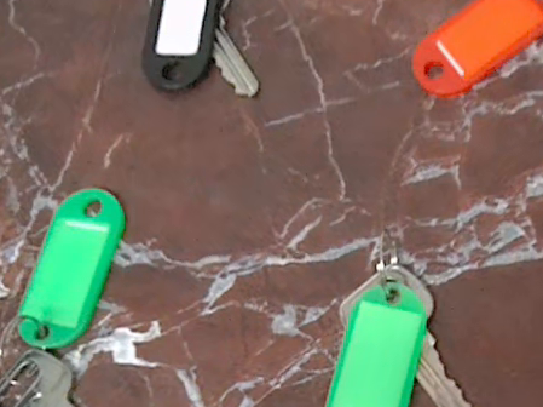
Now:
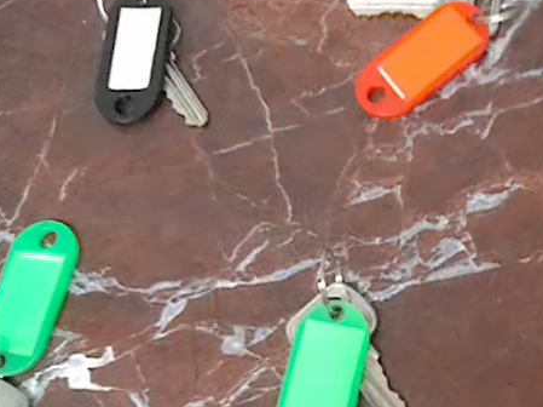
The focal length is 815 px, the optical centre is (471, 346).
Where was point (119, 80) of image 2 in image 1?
[166, 45]
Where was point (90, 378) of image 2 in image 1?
[135, 353]
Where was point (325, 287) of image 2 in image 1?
[381, 268]
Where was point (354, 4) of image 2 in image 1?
out of view
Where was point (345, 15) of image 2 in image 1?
out of view
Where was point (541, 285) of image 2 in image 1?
out of view
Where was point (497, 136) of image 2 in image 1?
out of view
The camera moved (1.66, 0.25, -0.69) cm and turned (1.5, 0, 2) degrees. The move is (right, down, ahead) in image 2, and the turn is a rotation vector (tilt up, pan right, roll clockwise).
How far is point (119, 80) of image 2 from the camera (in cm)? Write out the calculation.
Match in image 1: (166, 45)
Lens distortion: small, but non-square pixels can throw off triangulation
Depth by eye ≈ 27.2 cm
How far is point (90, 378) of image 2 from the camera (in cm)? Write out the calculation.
Match in image 1: (135, 353)
Lens distortion: small
Without the rotation = (135, 353) rotated by (-1.5, 0, -2) degrees = (136, 386)
Disparity in x = 136 - 90 = 46 px
Pixels from centre = 136 - 471 = -335 px
Depth = (focal length * move right - pixels from centre * move ahead) / disparity = (815 * 1.66 - (-335) * (-0.69)) / 46 = (1352.9 - 231.15) / 46 = 1121.75 / 46 = 24.4 cm
